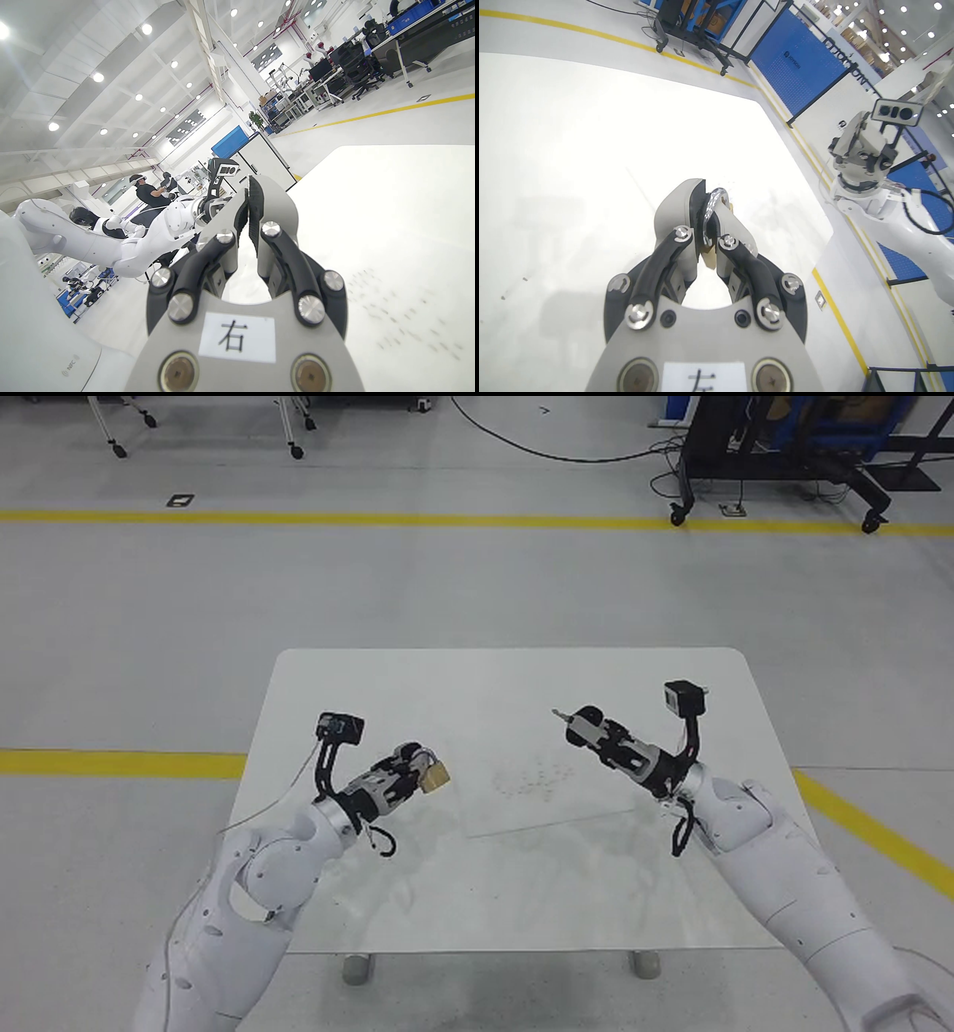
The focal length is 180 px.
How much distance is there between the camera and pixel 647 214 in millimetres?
265

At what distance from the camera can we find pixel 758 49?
9.907 ft

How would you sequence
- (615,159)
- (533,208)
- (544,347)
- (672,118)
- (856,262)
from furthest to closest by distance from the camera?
(856,262) > (672,118) > (615,159) > (533,208) > (544,347)

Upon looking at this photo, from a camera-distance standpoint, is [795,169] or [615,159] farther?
[795,169]

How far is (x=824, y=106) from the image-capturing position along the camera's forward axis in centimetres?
258.0

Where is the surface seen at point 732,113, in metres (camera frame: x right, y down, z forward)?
(0.071, -0.257, 0.550)

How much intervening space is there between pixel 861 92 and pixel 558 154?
3.286 m

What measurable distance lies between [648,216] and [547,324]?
0.522 ft

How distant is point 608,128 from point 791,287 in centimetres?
32.9

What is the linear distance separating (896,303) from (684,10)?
4.850 meters

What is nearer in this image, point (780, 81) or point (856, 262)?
point (856, 262)

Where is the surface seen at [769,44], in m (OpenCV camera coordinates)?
(1.022, -2.580, 2.872)

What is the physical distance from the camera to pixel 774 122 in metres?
2.692

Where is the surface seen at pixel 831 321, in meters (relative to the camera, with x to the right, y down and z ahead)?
(0.985, 1.014, 1.354)

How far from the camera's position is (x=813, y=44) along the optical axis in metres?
2.462

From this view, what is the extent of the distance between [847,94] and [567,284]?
3360 mm

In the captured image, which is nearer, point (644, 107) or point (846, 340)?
point (644, 107)

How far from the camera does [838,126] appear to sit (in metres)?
2.514

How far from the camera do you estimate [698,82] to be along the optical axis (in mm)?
1939

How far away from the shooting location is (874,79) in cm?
269.3

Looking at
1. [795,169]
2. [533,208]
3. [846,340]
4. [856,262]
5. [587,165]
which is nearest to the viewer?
[533,208]

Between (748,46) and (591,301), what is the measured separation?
13.181 feet

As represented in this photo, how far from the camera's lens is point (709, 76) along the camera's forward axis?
7.060 ft
